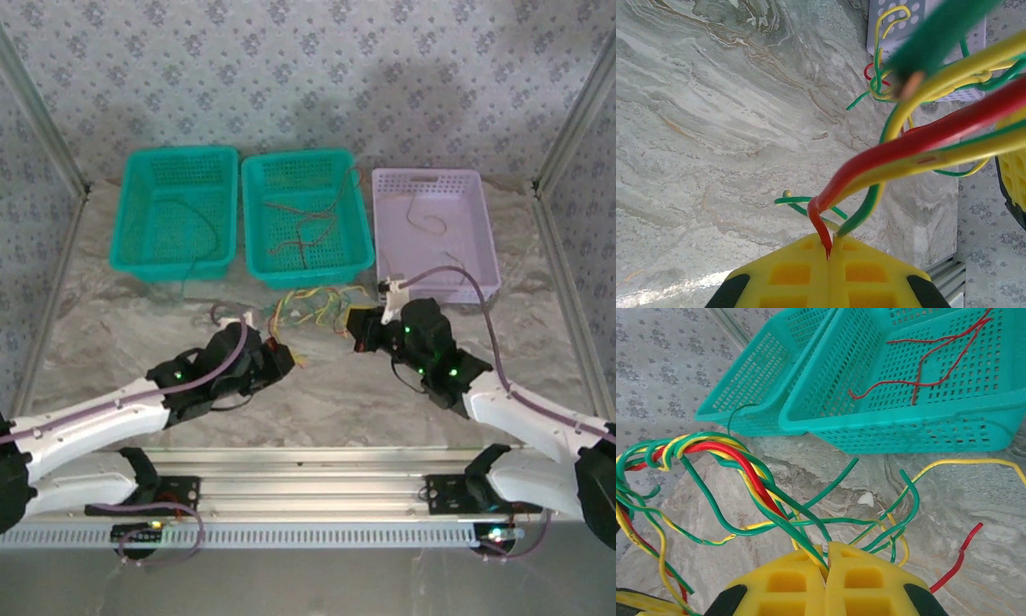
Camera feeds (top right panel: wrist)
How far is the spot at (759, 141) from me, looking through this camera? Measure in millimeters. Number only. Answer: 213
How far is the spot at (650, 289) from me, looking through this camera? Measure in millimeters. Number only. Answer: 156
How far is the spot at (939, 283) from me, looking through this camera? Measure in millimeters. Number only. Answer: 508
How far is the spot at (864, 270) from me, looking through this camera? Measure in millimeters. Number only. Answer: 71
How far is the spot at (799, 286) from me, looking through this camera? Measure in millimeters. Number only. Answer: 58
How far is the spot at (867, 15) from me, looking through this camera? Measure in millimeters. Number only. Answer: 328
